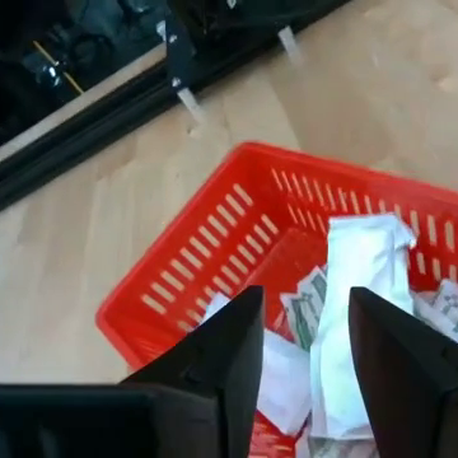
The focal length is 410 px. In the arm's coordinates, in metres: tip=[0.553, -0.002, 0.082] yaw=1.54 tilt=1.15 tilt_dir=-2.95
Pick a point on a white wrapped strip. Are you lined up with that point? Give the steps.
White wrapped strip: pixel (339, 350)
Going straight down, the gripper lands at: (389, 405)
Gap right in the image ≈ -0.010 m
Gap up in the image ≈ 0.014 m
Image right, in the arm's axes = (cos(yaw), sin(yaw)) = (cos(1.54), sin(1.54)) = (0.031, 1.000)
Image up, in the arm's axes = (-sin(yaw), cos(yaw)) = (-1.000, 0.031)
Move = gap right * image right + gap up * image up = -0.010 * (0.031, 1.000) + 0.014 * (-1.000, 0.031) = (-0.014, -0.010) m
Goal = tip + move = (0.553, -0.002) + (-0.014, -0.010) = (0.539, -0.012) m
Length of the move = sqrt((-0.014)^2 + (-0.010)^2) = 0.017 m
Lined up (within 0.02 m)? 0.017 < 0.02, so yes
